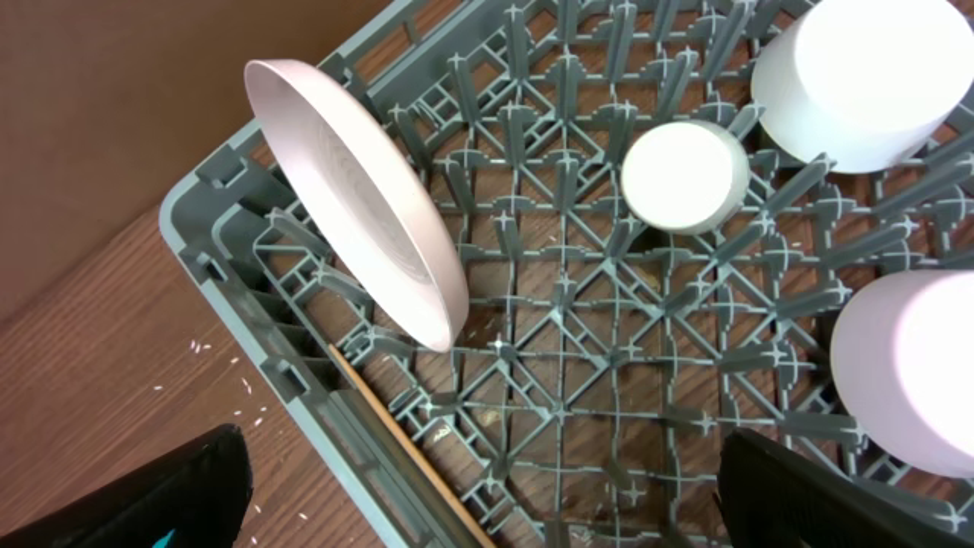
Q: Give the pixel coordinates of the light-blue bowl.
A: not in frame
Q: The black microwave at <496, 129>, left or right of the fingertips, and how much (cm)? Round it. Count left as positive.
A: not in view
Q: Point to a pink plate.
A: <358, 192>
